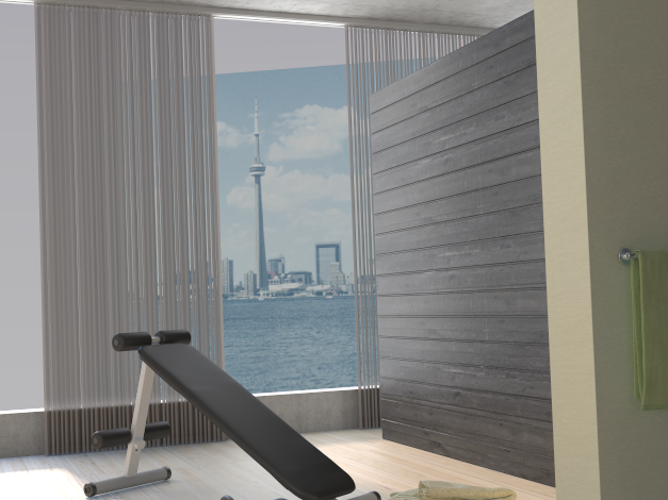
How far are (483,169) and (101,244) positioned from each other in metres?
2.40

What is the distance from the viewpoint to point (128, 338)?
4.21 metres

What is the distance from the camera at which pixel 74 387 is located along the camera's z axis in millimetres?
5622

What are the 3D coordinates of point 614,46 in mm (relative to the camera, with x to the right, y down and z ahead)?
(771, -562, 2654)

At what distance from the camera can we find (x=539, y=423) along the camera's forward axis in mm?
4308

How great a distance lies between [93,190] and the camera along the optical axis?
573 centimetres

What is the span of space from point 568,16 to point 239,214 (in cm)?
3358

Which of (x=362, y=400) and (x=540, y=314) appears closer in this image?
(x=540, y=314)

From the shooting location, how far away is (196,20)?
19.8ft

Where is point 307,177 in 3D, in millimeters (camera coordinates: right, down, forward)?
(-1014, -2750, 35692)

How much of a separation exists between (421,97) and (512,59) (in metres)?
0.91

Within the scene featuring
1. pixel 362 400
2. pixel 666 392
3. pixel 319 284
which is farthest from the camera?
pixel 319 284

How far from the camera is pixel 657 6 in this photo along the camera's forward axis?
107 inches

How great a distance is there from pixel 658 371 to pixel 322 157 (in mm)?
33323

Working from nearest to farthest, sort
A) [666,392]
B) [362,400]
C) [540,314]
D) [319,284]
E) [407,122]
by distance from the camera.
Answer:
[666,392] < [540,314] < [407,122] < [362,400] < [319,284]

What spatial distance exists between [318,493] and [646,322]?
1591 mm

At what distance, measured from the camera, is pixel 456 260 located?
16.3 ft

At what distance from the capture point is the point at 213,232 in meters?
5.99

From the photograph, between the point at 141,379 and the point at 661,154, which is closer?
the point at 661,154

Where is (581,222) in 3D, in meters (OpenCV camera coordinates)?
(0.67, -0.07, 2.61)

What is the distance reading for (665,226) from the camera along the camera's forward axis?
106 inches

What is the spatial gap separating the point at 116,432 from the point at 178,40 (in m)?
2.73

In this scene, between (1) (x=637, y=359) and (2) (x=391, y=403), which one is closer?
(1) (x=637, y=359)
